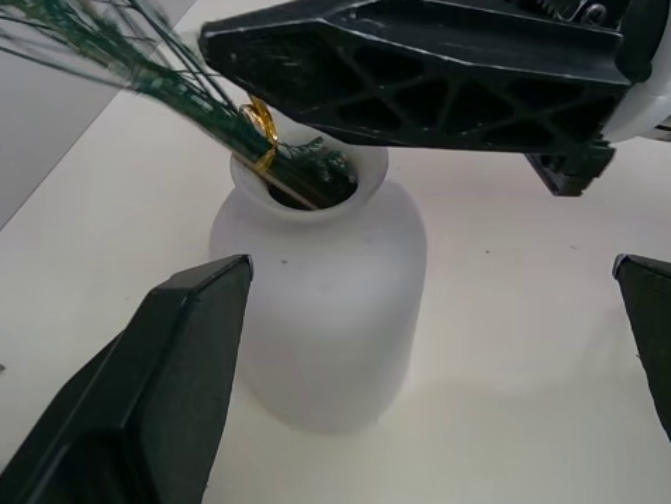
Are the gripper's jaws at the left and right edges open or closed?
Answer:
The jaws are open, with a wide gap between them.
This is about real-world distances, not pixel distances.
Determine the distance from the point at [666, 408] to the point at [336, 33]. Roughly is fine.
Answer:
8 centimeters
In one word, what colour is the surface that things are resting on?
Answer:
White
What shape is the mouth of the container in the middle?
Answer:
Round, with a flared rim
